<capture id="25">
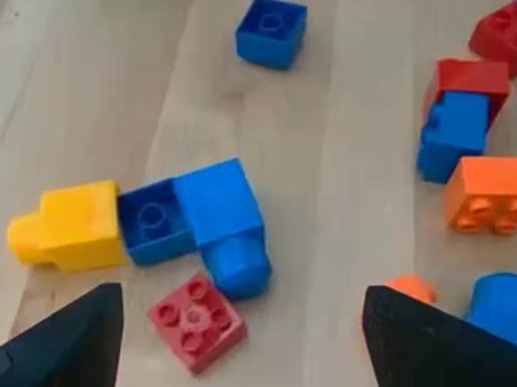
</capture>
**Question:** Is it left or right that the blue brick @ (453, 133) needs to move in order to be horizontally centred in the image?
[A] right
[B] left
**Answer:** [B] left

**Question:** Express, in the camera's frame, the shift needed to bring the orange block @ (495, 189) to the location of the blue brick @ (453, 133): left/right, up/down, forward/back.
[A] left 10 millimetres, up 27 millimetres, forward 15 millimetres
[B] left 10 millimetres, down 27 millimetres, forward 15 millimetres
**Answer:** [A] left 10 millimetres, up 27 millimetres, forward 15 millimetres

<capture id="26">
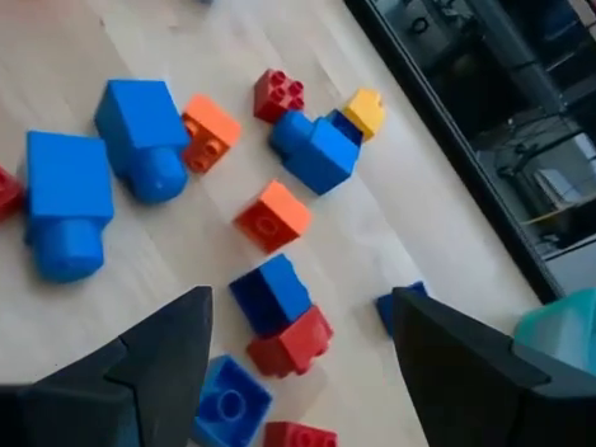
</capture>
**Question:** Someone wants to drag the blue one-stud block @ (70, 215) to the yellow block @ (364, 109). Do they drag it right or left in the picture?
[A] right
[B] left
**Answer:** [A] right

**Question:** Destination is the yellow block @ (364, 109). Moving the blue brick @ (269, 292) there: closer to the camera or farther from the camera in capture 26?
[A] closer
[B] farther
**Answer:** [B] farther

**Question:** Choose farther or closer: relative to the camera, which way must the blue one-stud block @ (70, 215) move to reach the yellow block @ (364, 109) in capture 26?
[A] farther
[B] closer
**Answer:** [A] farther

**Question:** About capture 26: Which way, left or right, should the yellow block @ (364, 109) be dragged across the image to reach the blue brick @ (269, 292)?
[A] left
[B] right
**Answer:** [A] left

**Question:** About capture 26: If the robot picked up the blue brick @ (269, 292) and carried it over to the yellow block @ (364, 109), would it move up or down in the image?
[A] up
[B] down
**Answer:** [A] up

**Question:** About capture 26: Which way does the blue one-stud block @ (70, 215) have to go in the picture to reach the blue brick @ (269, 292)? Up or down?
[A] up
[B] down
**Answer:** [B] down

